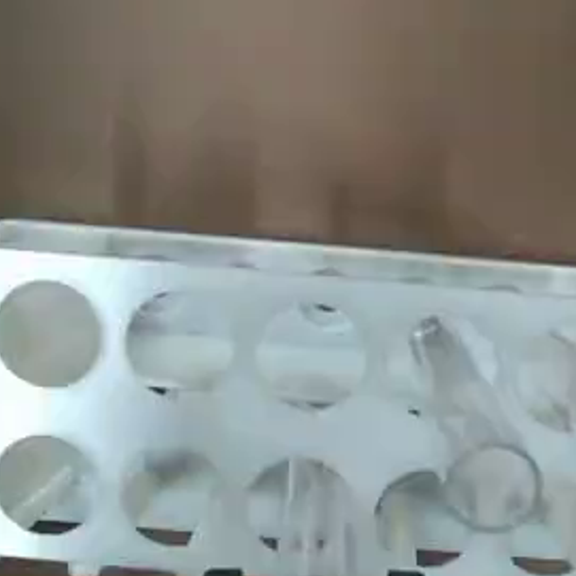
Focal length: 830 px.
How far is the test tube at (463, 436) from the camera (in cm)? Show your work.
Physical span ≈ 4.5 cm
Edges: (410, 343), (514, 525)
Span in the image = sqrt((514 - 410)^2 + (525 - 343)^2) = 210 px
Distance from the camera = focal length * physical span / span in the image = 830 * 4.5 / 210 = 17.8 cm
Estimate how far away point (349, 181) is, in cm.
26.4
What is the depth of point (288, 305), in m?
0.173
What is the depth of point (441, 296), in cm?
17.3
